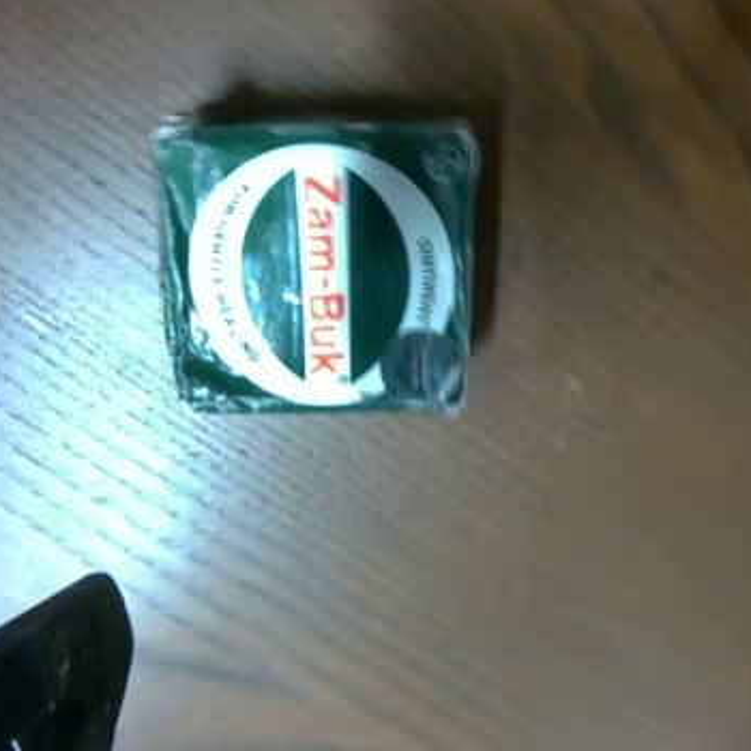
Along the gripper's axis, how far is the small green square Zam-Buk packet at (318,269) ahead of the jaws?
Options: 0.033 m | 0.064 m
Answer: 0.064 m
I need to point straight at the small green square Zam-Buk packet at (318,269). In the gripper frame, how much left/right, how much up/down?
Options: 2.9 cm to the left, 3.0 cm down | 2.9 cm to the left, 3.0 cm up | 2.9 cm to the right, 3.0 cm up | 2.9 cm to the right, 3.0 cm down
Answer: 2.9 cm to the left, 3.0 cm up
